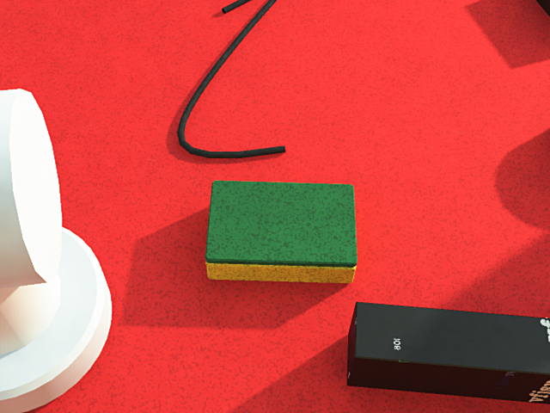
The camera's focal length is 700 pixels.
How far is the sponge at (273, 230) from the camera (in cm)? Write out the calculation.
Real size ≈ 10.6 cm
Opposite edges: (207, 229), (355, 233)
Size in the image = √((355 − 207)² + (233 − 229)²) = 148 px
Depth = focal length × real size ÷ size in the image = 700 × 10.6 ÷ 148 = 50.1 cm
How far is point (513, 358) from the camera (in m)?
0.42
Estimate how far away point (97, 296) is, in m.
0.46
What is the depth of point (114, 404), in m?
0.46
